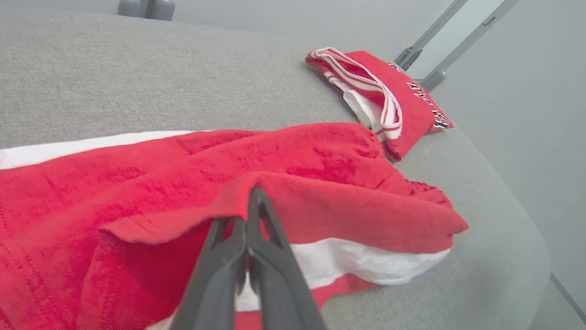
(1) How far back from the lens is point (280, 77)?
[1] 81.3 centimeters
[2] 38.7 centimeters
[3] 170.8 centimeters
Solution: 2
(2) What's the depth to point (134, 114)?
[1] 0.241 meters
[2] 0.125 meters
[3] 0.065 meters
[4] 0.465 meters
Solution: 1
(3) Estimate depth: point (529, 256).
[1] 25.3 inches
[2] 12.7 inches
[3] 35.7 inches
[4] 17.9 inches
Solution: 4
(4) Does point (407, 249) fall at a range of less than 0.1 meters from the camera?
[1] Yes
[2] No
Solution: 2
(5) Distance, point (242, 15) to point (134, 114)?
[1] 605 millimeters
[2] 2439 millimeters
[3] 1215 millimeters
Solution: 1
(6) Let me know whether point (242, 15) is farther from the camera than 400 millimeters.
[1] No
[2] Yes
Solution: 2
